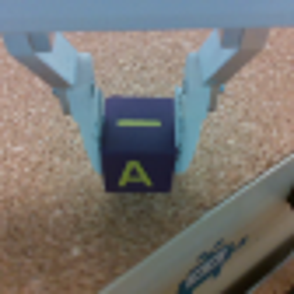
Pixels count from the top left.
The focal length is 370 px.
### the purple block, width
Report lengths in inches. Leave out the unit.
1.4

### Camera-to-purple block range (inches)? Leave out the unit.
7.1

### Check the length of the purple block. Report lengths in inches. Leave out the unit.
2.0

